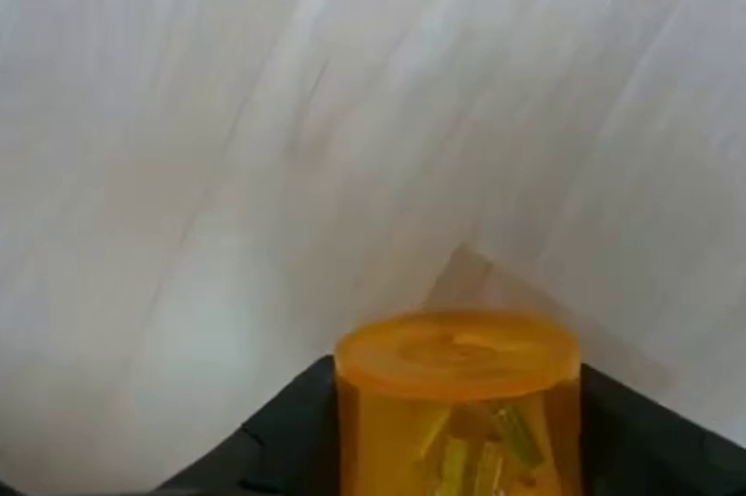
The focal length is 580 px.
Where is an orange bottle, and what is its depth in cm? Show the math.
Pixel: (458, 380)
Edge pixels: (344, 459), (579, 457)
Apparent span = √((579 - 344)² + (459 - 457)²) = 235 px
True span ≈ 3.6 cm
Depth = focal length · true span / apparent span = 580 · 3.6 / 235 = 8.9 cm
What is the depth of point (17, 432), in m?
0.132
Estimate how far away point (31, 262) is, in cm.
12.0
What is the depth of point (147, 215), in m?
0.113
